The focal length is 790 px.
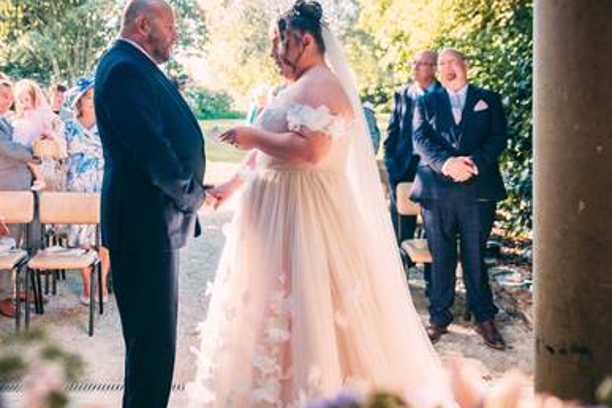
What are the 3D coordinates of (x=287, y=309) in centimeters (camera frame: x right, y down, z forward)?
(-10, 52, 393)

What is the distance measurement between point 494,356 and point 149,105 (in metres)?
3.57

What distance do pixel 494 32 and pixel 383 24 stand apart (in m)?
2.68

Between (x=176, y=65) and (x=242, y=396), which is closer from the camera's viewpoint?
(x=242, y=396)

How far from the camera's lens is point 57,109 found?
12442 mm

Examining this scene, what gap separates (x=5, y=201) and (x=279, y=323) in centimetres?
424

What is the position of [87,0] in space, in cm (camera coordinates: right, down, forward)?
(-715, -667, 2532)

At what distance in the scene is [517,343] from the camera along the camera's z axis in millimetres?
6533

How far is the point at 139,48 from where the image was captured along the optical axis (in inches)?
155

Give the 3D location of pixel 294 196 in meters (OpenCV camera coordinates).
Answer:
(-0.06, -0.04, 4.06)

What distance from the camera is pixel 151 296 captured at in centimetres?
391

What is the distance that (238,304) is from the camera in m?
4.03

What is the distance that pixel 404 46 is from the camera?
11371 millimetres

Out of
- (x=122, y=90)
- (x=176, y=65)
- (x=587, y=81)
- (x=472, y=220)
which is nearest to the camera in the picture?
(x=587, y=81)

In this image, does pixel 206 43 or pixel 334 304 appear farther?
pixel 206 43

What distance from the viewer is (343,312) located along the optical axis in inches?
156

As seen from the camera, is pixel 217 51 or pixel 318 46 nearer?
pixel 318 46

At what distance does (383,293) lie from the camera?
4.13m

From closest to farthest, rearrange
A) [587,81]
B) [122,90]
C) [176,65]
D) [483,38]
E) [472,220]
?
[587,81] < [122,90] < [472,220] < [483,38] < [176,65]

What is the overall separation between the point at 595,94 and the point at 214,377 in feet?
8.42

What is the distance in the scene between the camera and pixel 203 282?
28.9 feet

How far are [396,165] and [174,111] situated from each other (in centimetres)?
471

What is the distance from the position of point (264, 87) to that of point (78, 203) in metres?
3.03
